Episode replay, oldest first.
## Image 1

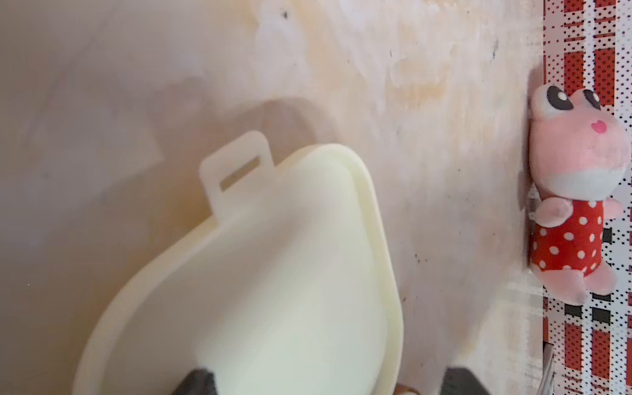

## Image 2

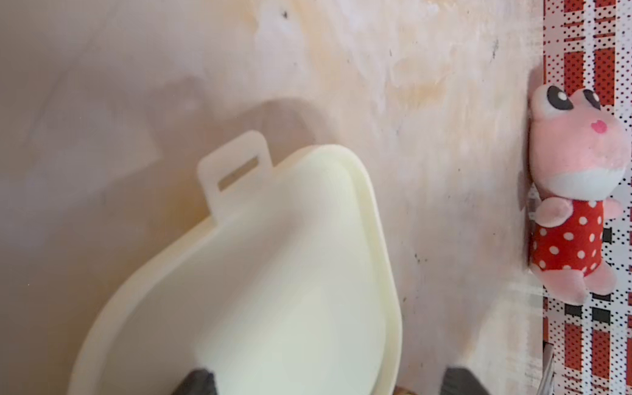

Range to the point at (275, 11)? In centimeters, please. 12.6
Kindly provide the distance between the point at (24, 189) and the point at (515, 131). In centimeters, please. 39.3
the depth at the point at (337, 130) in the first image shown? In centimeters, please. 15.7
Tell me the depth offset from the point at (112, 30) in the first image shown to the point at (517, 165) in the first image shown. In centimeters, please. 30.8
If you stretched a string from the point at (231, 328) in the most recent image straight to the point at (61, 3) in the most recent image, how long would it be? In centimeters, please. 8.5
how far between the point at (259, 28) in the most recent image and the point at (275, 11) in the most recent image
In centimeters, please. 0.9
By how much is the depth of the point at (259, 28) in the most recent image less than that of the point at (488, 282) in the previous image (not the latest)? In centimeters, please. 21.4
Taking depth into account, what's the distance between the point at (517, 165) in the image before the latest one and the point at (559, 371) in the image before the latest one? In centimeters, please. 39.0
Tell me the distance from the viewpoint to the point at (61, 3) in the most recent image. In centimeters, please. 8.0
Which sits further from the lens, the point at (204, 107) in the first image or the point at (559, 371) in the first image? point at (559, 371) in the first image
